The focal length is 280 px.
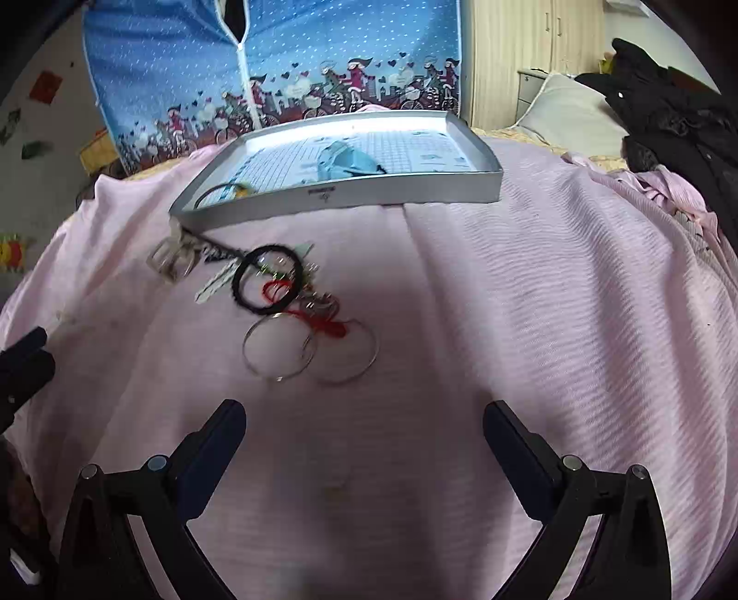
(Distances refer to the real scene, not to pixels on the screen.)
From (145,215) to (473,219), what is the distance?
1.373 feet

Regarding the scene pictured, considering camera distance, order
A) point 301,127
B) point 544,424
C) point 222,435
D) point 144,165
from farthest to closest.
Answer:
point 144,165
point 301,127
point 544,424
point 222,435

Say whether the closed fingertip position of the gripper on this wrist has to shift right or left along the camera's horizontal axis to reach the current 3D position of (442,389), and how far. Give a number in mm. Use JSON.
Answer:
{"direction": "right", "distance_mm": 37}

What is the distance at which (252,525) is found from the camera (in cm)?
9.4

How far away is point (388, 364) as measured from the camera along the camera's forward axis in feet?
0.480

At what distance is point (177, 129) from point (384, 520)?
1329mm

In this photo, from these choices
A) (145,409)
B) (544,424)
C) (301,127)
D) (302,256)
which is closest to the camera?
(544,424)

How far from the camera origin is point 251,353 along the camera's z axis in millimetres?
158

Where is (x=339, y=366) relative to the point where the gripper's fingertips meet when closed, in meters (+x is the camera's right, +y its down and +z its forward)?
(-0.014, -0.013, 0.019)

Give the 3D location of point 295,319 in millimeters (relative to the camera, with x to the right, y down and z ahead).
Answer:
(-43, -1, 172)

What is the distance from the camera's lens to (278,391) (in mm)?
141

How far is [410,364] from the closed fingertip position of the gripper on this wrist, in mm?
31

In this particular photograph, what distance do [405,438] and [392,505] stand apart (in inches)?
1.23

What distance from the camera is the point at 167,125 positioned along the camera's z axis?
73.0cm

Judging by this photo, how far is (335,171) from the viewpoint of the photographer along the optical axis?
0.237 metres

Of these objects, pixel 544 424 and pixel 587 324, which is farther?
pixel 587 324

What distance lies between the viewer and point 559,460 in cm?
6.2

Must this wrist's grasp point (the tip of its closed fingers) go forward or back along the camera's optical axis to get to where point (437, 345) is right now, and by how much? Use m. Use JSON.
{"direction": "forward", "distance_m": 0.019}

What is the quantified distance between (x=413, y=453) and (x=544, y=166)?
35.1 cm

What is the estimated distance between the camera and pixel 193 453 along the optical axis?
0.068 m

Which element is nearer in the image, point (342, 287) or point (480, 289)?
point (480, 289)

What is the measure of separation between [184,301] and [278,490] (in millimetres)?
163

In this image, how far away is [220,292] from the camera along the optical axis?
7.64 inches

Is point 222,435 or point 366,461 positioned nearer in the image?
point 222,435

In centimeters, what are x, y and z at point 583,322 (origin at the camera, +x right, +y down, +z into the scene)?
(12.9, 0.1, 13.0)

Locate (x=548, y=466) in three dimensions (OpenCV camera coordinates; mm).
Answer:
(52, 41, 60)

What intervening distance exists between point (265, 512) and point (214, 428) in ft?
0.167
